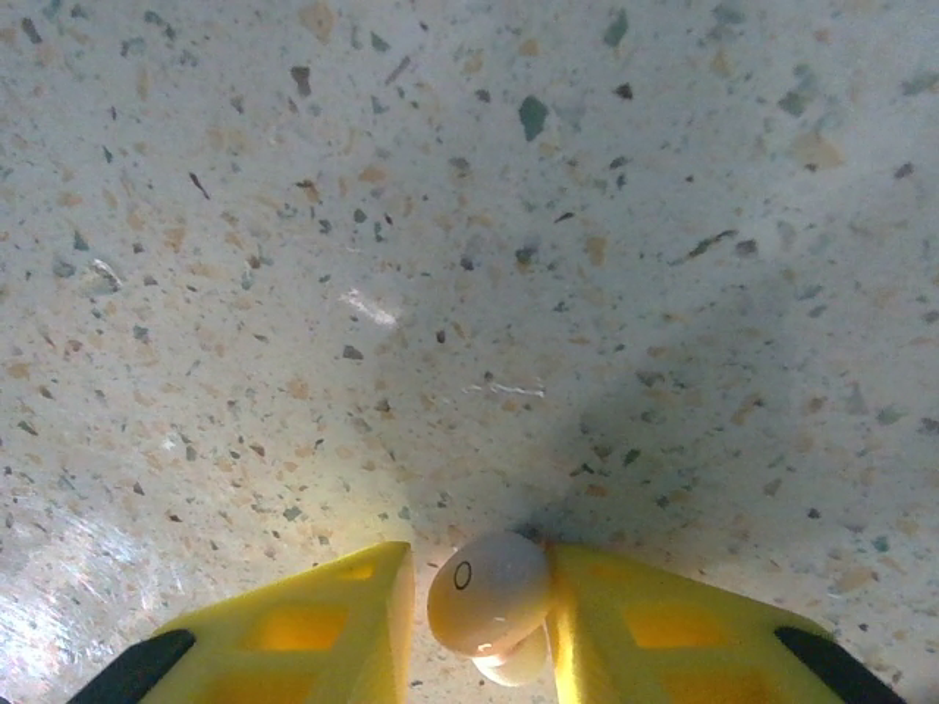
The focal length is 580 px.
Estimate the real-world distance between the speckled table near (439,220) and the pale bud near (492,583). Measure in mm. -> 50 millimetres
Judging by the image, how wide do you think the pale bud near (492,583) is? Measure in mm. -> 18 millimetres
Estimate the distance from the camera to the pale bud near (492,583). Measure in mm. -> 81 millimetres
